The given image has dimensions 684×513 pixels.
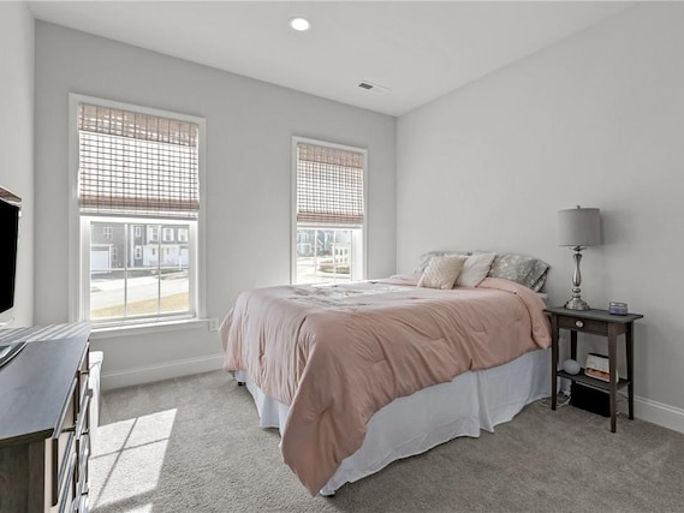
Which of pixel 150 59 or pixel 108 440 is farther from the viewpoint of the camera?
pixel 150 59

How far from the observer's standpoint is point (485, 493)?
173 cm

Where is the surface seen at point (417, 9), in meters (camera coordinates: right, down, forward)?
(0.54, -1.77, 2.65)

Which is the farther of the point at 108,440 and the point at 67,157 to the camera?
the point at 67,157

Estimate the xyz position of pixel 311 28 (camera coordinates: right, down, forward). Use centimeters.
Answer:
(-23, -177, 290)

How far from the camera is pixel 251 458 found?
2.05 m

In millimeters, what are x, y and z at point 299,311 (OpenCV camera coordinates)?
(-234, 310, 2097)

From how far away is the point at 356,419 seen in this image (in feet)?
5.53

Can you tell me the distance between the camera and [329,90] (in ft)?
13.1

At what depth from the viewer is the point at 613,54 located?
2.64 meters

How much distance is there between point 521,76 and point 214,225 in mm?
3119

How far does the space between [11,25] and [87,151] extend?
0.94 metres

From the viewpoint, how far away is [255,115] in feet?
12.5

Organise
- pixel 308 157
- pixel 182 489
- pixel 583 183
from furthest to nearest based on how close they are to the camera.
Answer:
pixel 308 157 > pixel 583 183 > pixel 182 489

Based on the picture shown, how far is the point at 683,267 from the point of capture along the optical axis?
2.30 meters

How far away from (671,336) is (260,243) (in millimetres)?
3385

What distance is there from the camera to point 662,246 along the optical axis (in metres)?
2.39

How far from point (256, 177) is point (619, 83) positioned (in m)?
3.13

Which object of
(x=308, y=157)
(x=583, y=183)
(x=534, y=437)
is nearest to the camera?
(x=534, y=437)

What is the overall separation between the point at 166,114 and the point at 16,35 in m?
1.07

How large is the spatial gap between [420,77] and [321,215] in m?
1.75

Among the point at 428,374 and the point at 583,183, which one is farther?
the point at 583,183

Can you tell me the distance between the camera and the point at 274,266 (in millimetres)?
3894
